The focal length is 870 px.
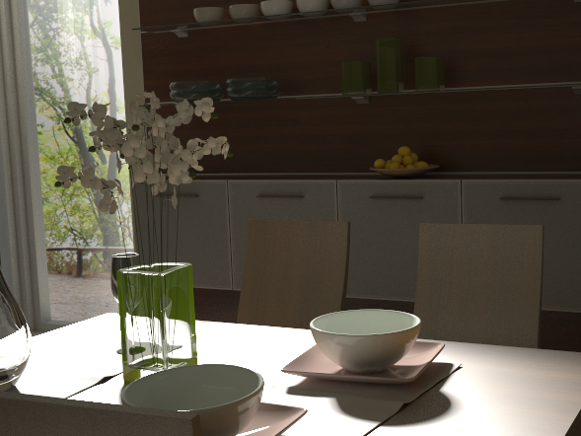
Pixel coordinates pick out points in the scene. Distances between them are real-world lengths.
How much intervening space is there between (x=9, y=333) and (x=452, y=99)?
2.86 m

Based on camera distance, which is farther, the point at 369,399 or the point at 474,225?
the point at 474,225

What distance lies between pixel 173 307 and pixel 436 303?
96 cm

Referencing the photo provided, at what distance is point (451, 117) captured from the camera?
4.20 meters

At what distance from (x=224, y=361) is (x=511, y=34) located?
262 cm

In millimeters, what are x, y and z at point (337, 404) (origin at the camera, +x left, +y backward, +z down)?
(-89, -1634, 350)

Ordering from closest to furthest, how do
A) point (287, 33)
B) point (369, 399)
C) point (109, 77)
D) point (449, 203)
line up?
point (369, 399) < point (449, 203) < point (287, 33) < point (109, 77)

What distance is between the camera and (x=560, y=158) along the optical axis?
3.97 meters

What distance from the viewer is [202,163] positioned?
4.93 metres

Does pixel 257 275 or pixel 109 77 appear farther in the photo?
pixel 109 77

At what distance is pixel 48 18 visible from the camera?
555 centimetres

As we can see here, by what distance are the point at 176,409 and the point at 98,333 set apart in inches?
33.5

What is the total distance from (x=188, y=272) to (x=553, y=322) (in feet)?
8.93

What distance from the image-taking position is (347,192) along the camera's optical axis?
4134mm

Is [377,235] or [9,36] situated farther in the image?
[9,36]

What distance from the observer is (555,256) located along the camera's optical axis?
3.69 meters

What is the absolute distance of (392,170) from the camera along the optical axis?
4002 mm

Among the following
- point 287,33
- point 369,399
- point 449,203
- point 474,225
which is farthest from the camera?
point 287,33

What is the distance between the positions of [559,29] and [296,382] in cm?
271

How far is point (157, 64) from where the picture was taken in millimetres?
4999

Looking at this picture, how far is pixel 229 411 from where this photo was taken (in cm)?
135

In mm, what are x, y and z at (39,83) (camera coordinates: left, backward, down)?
(1589, -5653, -856)

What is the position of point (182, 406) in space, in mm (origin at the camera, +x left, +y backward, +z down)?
(186, -1528, 328)
